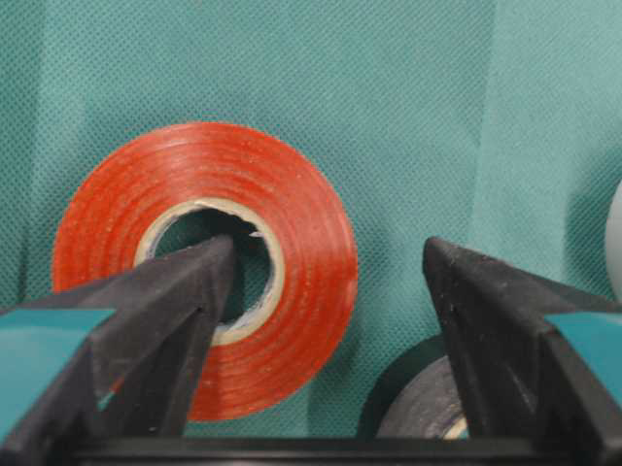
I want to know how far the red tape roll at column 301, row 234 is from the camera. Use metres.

Looks like 0.151m.

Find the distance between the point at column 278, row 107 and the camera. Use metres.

About 0.169m from the camera.

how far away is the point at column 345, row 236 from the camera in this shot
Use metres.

It's 0.152m away.

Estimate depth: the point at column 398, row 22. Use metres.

0.173m or so.

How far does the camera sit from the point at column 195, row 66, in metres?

About 0.166m from the camera.

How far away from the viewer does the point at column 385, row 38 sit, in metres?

0.172m.

